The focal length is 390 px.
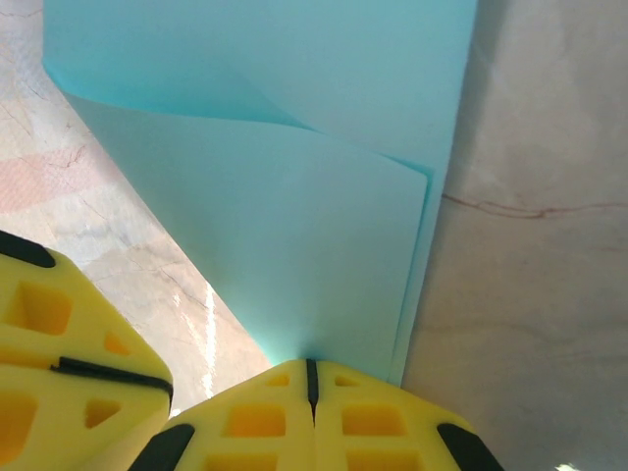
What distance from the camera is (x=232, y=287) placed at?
0.10 metres

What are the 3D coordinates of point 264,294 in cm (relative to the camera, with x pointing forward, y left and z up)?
(9.3, 1.1, -1.4)

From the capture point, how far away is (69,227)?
164mm

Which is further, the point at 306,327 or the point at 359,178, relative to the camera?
the point at 306,327

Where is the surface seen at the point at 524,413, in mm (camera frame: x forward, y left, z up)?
(63, -36, -29)

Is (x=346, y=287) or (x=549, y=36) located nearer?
(x=549, y=36)

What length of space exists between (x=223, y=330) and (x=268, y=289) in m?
0.03

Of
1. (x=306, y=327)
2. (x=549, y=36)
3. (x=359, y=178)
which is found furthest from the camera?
(x=306, y=327)

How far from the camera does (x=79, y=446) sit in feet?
0.19

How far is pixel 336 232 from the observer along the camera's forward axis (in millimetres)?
72

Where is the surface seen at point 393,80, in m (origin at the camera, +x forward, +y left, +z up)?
(0.055, -0.012, 0.022)

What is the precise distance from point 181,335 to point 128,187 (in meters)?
0.05

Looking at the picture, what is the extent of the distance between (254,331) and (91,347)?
0.135 feet

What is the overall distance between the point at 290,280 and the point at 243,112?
36 millimetres

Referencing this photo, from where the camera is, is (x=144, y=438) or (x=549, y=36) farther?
(x=144, y=438)

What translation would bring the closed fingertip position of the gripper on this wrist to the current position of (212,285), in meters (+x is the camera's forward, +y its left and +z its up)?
(0.014, 0.028, 0.022)

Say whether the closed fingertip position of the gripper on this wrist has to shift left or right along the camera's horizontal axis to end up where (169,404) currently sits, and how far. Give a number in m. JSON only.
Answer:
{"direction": "left", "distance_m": 0.029}

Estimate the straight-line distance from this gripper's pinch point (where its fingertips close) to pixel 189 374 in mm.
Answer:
72

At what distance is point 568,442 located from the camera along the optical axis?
0.197ft

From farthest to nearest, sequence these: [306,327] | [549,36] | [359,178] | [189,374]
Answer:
[189,374] → [306,327] → [359,178] → [549,36]

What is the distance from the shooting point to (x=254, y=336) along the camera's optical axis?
0.339ft

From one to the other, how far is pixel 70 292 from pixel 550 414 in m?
0.09

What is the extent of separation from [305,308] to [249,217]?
0.078 ft

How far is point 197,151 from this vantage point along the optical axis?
8.7 cm

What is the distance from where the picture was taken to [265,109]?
71mm

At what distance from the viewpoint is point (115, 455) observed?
63 mm

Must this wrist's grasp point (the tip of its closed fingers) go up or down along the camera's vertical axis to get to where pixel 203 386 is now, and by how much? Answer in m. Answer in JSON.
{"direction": "down", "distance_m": 0.020}
